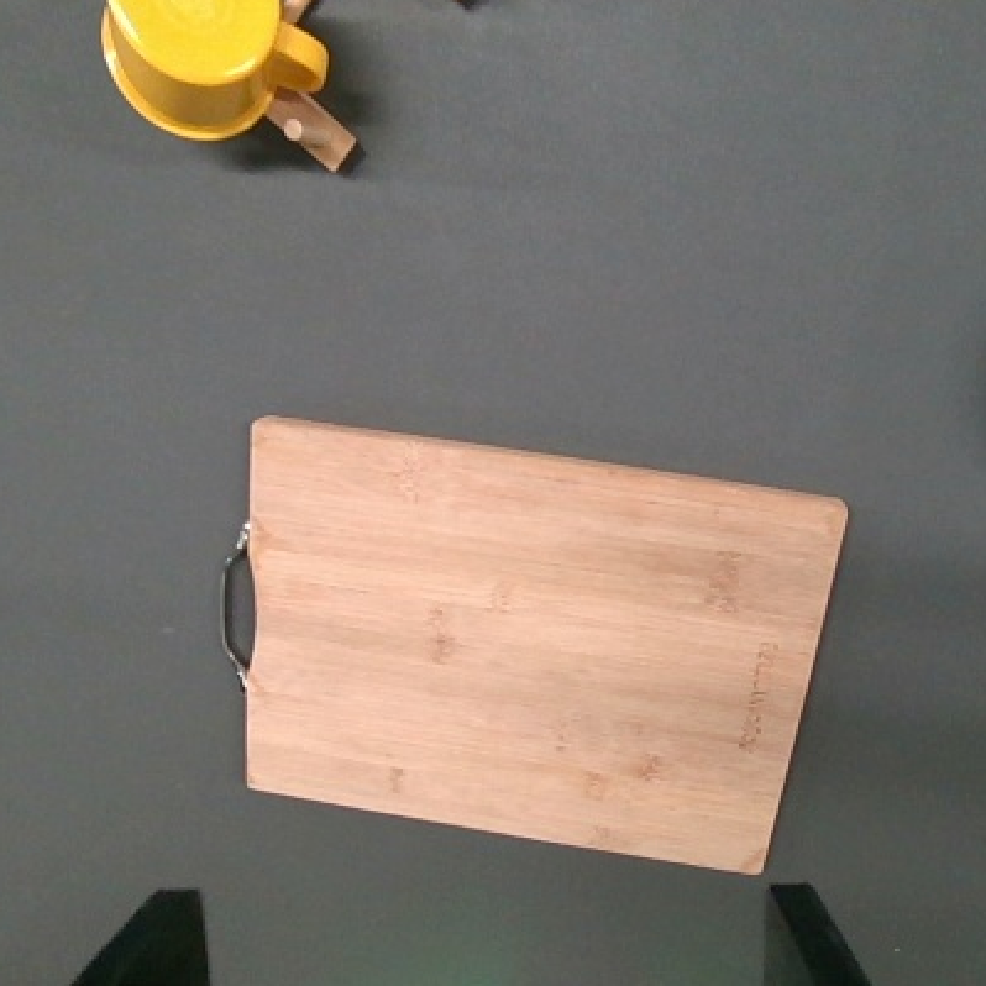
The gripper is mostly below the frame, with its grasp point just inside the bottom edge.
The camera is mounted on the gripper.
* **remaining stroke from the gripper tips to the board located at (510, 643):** 15.5in
